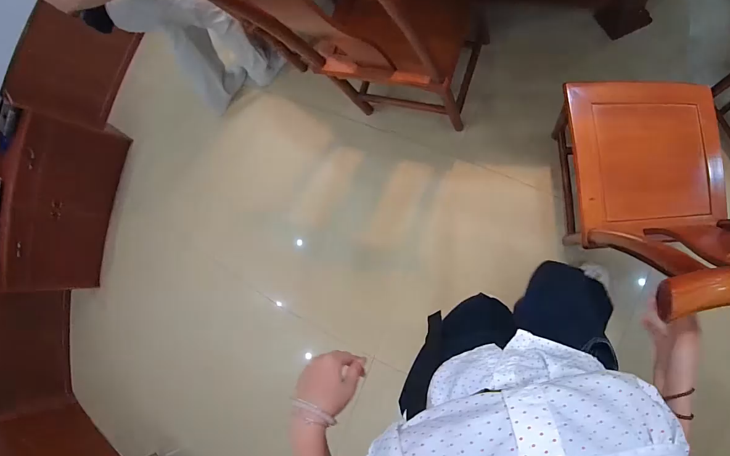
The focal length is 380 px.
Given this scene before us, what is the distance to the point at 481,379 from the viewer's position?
398 millimetres

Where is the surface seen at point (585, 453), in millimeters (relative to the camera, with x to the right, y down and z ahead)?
(127, 144, 174)

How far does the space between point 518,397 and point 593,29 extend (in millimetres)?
1442

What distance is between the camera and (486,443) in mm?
210

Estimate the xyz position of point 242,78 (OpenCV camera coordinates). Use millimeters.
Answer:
(-610, -686, 1637)

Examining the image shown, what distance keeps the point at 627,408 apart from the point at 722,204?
84.7 cm

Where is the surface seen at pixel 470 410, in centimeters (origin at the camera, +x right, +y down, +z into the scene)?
(7.2, 13.6, 24.8)

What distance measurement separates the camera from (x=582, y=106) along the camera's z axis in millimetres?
764

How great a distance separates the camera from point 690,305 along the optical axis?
22.3cm

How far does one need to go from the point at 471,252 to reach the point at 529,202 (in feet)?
0.869

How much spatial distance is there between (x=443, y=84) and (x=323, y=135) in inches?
27.47

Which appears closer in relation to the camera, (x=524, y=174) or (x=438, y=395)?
(x=438, y=395)

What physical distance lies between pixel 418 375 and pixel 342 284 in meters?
0.829

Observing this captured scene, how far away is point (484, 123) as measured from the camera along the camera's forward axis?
1319 millimetres

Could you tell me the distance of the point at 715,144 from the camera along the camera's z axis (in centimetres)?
63.1

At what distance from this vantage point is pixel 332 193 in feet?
4.733

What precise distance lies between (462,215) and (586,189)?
538 millimetres

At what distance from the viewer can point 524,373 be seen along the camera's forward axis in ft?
1.234

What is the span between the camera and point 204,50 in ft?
4.554
